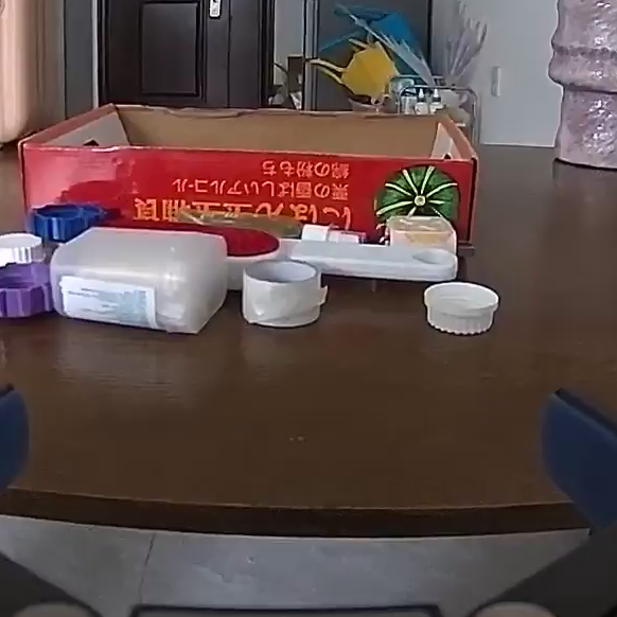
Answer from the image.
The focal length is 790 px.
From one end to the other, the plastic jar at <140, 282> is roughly 97 mm.
